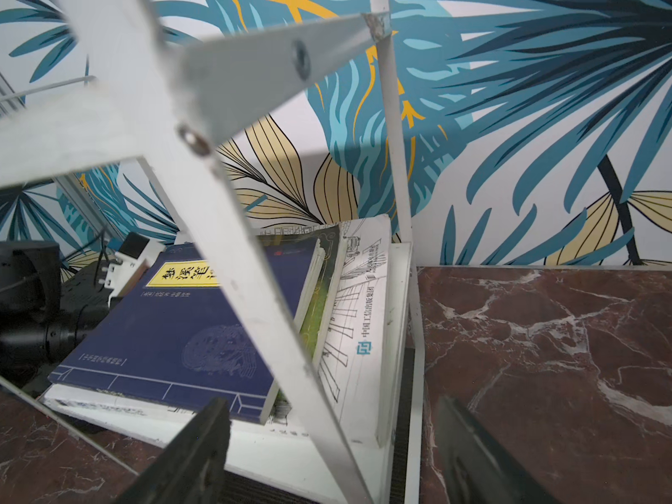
**Which is closer: the point at (104, 200), the blue book at (178, 332)?**
blue book at (178, 332)

**Which one is closer up, the point at (207, 356) or the point at (36, 197)?**
point at (207, 356)

**Is the point at (162, 458) out past 1.7 in from the camera? Yes or no?**
Yes

**Who is nearer to the camera, the point at (505, 42) or the point at (486, 287)?**
point at (505, 42)

**Guess how far the point at (650, 131) is from the lens. Measure in inches. Leave out the unit.**
13.5

**how far is the blue book at (178, 332) from the point at (104, 200) in real life
Measure in inches. Leave out the unit.**
27.5

**How far is it from the point at (207, 356) over to the point at (36, 197) in inches? Leave out the unit.**
30.4

